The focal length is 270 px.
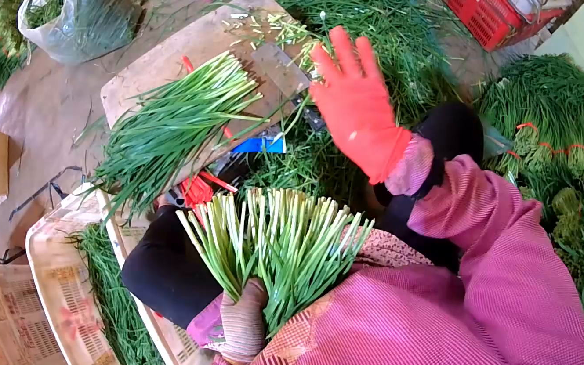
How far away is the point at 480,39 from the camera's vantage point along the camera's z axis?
35.80 inches

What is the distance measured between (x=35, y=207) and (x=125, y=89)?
3.576 feet

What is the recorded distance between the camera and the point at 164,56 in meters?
0.657

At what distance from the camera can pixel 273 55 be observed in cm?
62.9

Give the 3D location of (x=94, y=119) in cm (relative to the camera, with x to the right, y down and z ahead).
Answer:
(-95.3, -31.4, 102.8)

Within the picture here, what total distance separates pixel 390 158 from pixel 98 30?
1.357 m

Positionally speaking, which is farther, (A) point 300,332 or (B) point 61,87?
(B) point 61,87

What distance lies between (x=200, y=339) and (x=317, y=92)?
0.484 metres

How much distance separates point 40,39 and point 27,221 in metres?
1.014

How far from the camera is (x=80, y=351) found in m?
0.552

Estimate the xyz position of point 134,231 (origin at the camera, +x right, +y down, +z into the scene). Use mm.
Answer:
(-423, 133, 628)

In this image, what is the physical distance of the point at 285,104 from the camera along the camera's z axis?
1.999ft

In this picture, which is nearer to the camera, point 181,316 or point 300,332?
point 300,332

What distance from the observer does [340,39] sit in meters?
0.314

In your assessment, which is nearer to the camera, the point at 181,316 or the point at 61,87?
the point at 181,316

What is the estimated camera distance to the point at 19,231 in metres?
0.914

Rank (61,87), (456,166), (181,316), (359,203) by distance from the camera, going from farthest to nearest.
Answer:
(61,87) → (359,203) → (181,316) → (456,166)

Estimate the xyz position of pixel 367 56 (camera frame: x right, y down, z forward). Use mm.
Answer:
(101, -161, 309)

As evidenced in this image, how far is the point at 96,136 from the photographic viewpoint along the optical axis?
3.329ft

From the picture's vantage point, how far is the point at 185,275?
470 mm

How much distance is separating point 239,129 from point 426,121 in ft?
1.345

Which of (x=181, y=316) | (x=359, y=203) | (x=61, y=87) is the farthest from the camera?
(x=61, y=87)

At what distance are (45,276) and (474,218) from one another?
3.644ft
